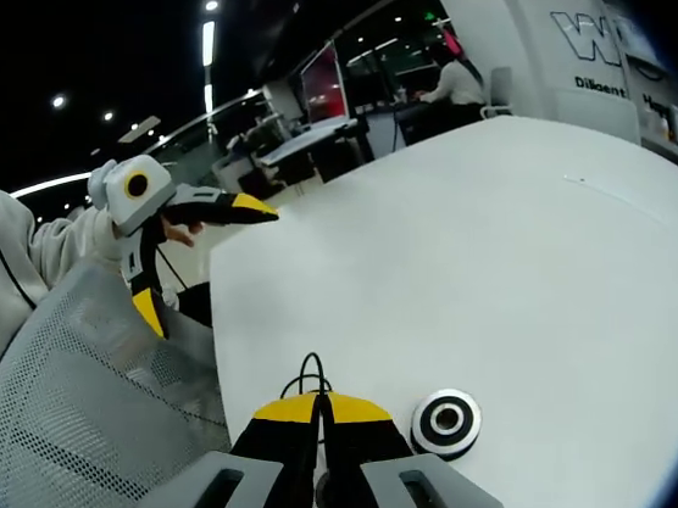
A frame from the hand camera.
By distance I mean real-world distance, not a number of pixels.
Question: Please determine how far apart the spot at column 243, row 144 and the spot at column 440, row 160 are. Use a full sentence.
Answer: The 3D distance between the spot at column 243, row 144 and the spot at column 440, row 160 comes to 3232 mm.

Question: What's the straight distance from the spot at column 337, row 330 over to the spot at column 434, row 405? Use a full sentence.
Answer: The spot at column 337, row 330 and the spot at column 434, row 405 are 117 mm apart.

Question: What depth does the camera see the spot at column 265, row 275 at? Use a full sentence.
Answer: The estimated depth of the spot at column 265, row 275 from the camera is 347 mm.

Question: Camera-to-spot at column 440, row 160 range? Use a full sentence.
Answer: In this image, the depth of the spot at column 440, row 160 is roughly 507 mm.

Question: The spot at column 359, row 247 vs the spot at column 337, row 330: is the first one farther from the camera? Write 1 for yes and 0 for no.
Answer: 1

